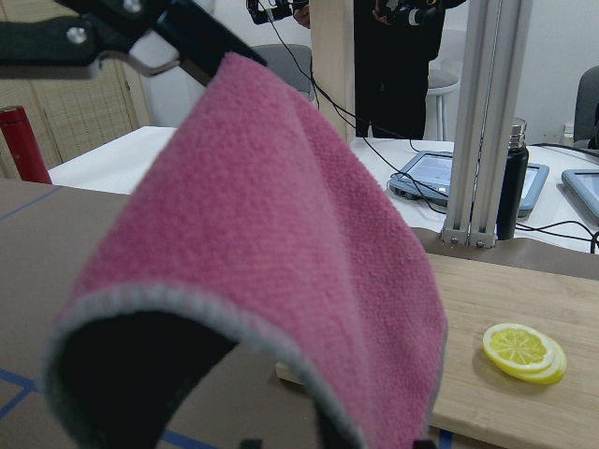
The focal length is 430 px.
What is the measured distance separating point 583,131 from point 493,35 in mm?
1239

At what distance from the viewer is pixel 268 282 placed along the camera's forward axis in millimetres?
105

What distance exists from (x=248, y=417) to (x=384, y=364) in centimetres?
27.5

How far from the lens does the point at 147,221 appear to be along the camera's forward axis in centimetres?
10.7

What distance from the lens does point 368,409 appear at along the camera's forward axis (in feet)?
0.40

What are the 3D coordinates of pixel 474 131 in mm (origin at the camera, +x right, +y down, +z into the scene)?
(208, -109, 515)

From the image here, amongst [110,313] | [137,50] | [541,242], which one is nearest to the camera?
[110,313]

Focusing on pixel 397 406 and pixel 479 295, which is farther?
pixel 479 295

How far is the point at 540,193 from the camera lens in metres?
0.93

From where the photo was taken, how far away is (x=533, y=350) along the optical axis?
0.39 meters

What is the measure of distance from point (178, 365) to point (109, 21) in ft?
0.54

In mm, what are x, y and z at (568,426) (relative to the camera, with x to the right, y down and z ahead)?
(214, 162, 344)

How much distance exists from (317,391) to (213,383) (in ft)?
1.17

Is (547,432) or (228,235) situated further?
(547,432)

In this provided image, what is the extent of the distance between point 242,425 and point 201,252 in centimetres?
33.2

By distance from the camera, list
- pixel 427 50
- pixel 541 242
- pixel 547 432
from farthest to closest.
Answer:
1. pixel 427 50
2. pixel 541 242
3. pixel 547 432

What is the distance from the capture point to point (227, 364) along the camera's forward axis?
0.45 m

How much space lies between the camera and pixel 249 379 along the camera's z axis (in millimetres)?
429

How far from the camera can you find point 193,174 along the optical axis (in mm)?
115

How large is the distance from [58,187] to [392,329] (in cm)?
93.0

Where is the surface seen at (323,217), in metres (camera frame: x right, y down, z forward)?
(0.007, -0.002, 0.136)

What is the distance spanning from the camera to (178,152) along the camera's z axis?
0.399 ft

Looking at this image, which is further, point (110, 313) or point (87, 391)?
point (87, 391)
